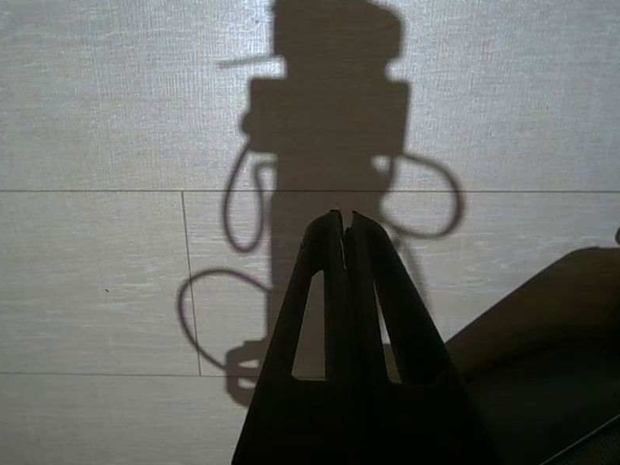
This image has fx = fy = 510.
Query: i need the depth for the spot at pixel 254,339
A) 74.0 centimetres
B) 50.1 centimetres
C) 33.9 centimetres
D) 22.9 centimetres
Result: B) 50.1 centimetres
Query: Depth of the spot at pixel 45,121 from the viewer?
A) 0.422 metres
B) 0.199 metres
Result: A) 0.422 metres
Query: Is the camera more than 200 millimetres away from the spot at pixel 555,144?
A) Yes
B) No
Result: A) Yes
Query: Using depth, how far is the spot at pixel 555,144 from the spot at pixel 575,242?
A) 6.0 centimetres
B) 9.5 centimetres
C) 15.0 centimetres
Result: B) 9.5 centimetres
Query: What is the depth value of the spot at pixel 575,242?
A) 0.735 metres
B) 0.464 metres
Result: B) 0.464 metres
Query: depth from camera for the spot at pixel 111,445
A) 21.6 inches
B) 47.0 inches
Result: A) 21.6 inches
